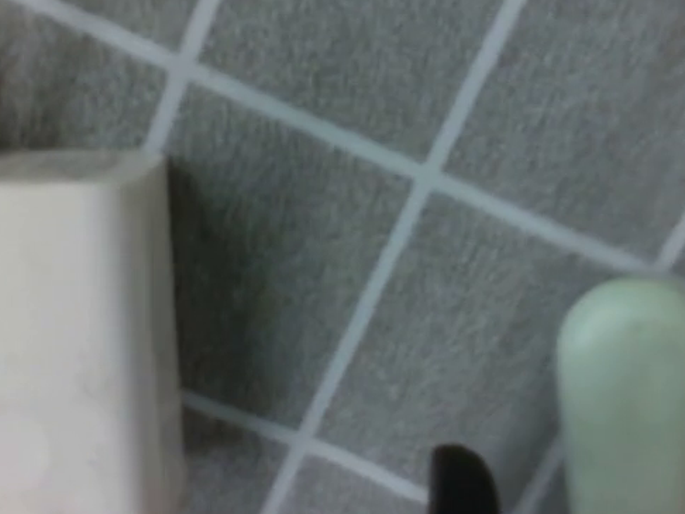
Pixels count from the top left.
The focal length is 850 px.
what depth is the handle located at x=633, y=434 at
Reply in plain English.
I'd say 13.6 centimeters.
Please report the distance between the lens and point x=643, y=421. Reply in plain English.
Approximately 13.5 centimeters.
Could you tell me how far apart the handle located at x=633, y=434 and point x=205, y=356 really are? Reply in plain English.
The distance is about 6.9 centimeters.
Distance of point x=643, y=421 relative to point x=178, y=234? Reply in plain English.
7.8 centimeters or so.
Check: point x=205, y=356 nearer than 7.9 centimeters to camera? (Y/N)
N
